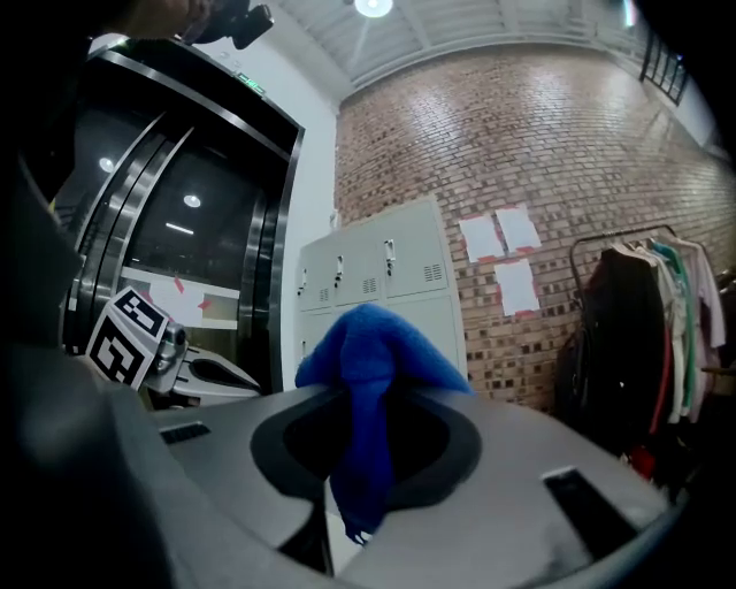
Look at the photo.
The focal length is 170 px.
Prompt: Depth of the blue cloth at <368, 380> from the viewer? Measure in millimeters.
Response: 88 mm

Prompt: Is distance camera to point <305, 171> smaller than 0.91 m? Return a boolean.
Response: false

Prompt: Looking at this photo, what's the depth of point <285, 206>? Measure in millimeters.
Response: 1058 mm

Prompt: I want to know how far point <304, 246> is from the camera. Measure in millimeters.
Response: 1076 mm

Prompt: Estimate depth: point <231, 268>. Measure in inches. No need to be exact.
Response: 35 in

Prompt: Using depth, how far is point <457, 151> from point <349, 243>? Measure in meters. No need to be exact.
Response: 1.20 m

